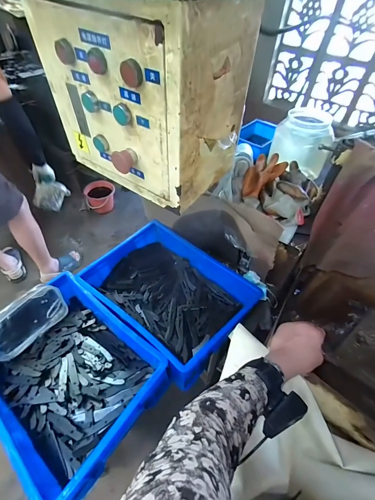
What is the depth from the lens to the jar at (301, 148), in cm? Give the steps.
Opposite edges: (328, 113), (302, 173)
Physical size parallel to the image plane ≈ 20.0 cm
Size in the image = sqrt((328 - 302)^2 + (173 - 113)^2) = 65 px
Focal length ≈ 260 px
Distance = focal length * physical size / size in the image = 260 * 20.0 / 65 = 80.0 cm
